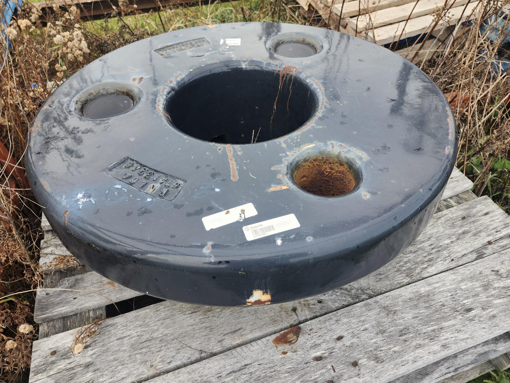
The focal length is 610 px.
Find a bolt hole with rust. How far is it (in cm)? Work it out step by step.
Position in the image: (324, 176)
Opposite edges: (293, 172), (357, 180)
Apparent size = √((357 - 293)² + (180 - 172)²) = 64 px
True size ≈ 13.2 cm
Distance = focal length · true size / apparent size = 610 · 13.2 / 64 = 125.8 cm
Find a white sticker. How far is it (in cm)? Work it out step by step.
Position in the image: (270, 226)
Opposite edges: (244, 234), (296, 220)
Apparent size = √((296 - 244)² + (234 - 220)²) = 54 px
True size ≈ 9.9 cm
Distance = focal length · true size / apparent size = 610 · 9.9 / 54 = 111.8 cm
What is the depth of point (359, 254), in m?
1.12
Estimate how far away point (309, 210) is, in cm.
113.5
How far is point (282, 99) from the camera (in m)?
1.54
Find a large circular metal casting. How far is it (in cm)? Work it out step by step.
Position in the image: (240, 160)
Opposite edges: (29, 173), (455, 148)
Apparent size = √((455 - 29)² + (173 - 148)²) = 427 px
True size ≈ 86.2 cm
Distance = focal length · true size / apparent size = 610 · 86.2 / 427 = 123.1 cm
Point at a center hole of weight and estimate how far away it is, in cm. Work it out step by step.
Position in the image: (242, 105)
Opposite edges: (166, 111), (316, 99)
Apparent size = √((316 - 166)² + (111 - 99)²) = 150 px
True size ≈ 38.5 cm
Distance = focal length · true size / apparent size = 610 · 38.5 / 150 = 156.6 cm
